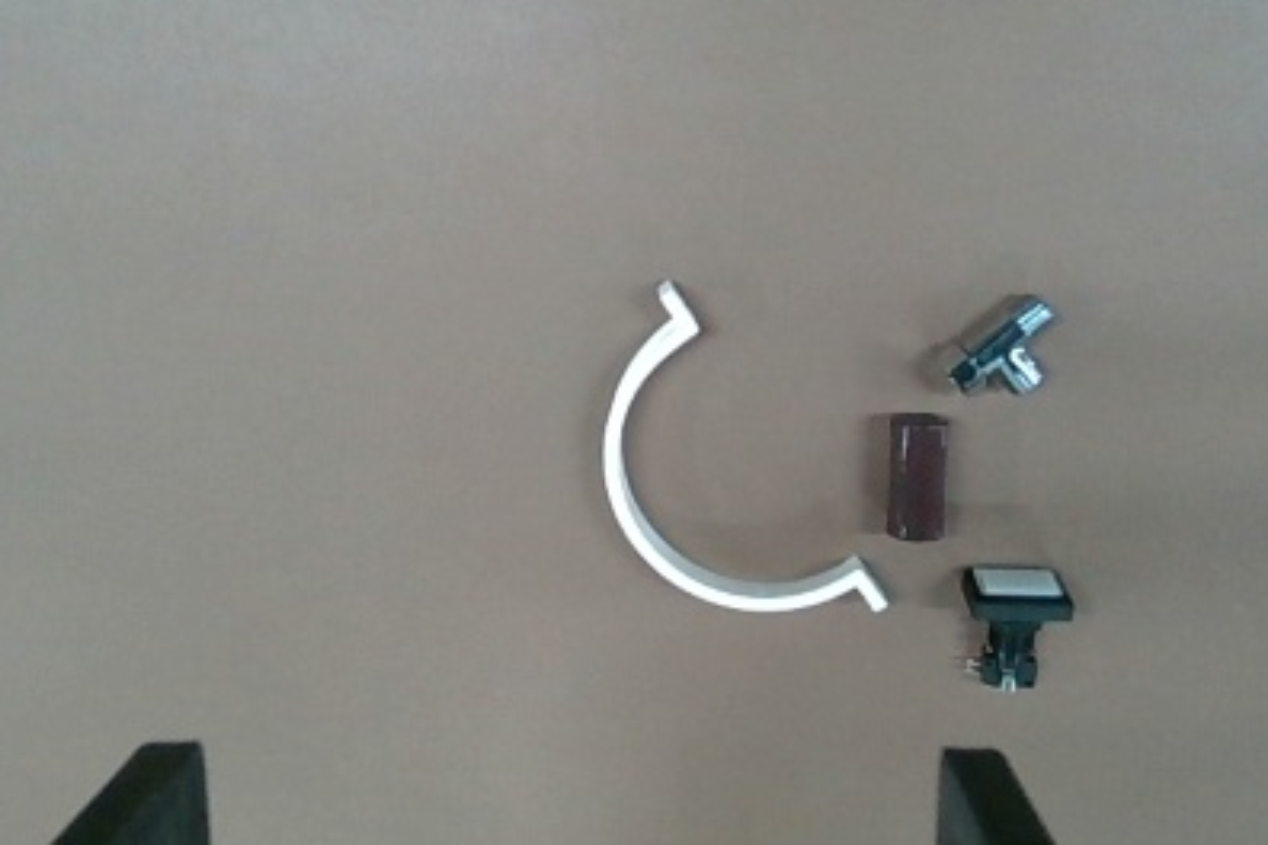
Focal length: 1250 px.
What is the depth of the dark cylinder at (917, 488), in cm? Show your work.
Actual size ≈ 6.4 cm
Endpoints: (915, 539), (920, 415)
Size in the image = √((920 − 915)² + (539 − 415)²) = 124 px
Depth = focal length × actual size ÷ size in the image = 1250 × 6.4 ÷ 124 = 64.5 cm
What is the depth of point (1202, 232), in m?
0.61
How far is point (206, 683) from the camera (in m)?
0.69
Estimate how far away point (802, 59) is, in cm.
61.1
